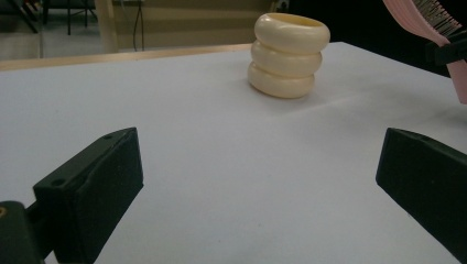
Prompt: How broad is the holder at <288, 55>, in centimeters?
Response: Roughly 9.7 centimeters.

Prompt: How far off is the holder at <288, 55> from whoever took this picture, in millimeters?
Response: Roughly 311 millimeters.

